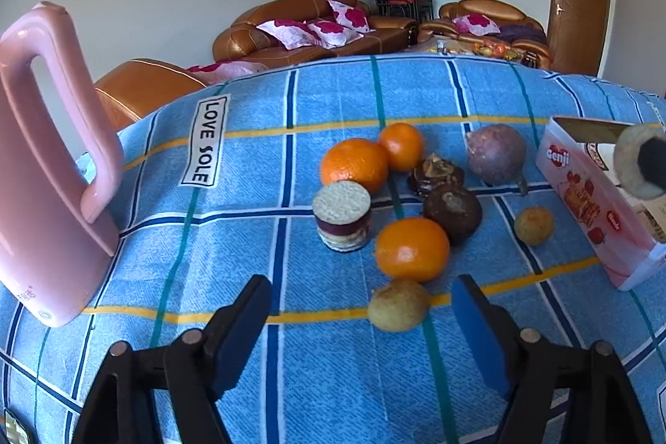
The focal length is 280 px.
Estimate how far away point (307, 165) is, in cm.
22.3
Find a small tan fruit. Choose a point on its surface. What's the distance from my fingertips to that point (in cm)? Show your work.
Where the fingertips would meet: at (360, 278), depth ≈ 13.1 cm
Small tan fruit: at (398, 306), depth ≈ 11.8 cm
Ahead = object depth − fingertip depth = 11.8 − 13.1 = -1.3 cm
Right of the fingertips ≈ 1.7 cm
Down from the fingertips ≈ 1.0 cm
Straight-line distance = √(ahead² + right² + down²) = √((-1.3)² + 1.7² + 1.0²) = 2.4 cm
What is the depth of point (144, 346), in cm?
11.4
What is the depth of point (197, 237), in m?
0.175
